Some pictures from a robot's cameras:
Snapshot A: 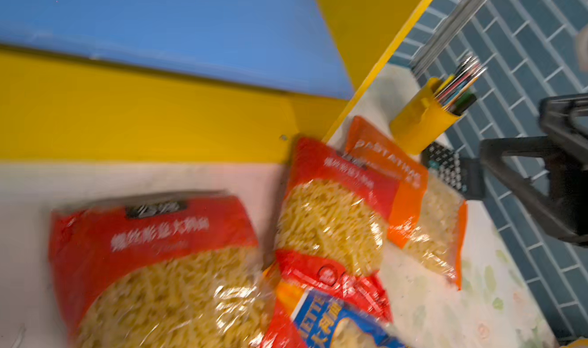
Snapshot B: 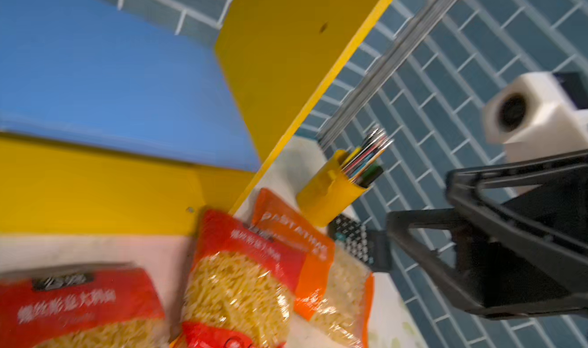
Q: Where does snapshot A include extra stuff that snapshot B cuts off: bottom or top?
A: bottom
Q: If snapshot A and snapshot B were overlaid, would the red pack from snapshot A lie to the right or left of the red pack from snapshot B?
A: right
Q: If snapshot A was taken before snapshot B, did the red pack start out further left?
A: no
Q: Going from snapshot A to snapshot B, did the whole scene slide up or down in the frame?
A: down
